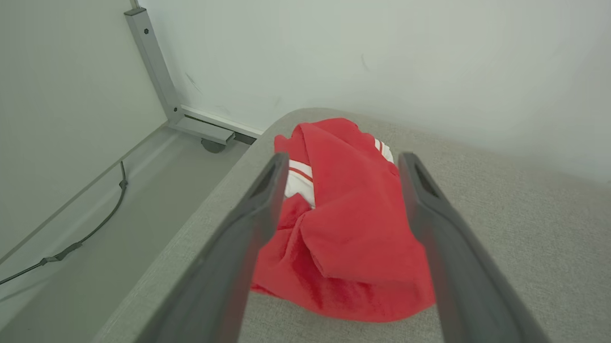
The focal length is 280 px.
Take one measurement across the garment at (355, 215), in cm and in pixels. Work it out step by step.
True size: about 17.2 cm
Opposite edges: (339, 317), (368, 134)
Apparent size = sqrt((368 - 339)^2 + (317 - 134)^2) = 185 px
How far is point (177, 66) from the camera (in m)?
0.675
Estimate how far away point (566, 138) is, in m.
0.470
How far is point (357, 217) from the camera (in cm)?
20.1
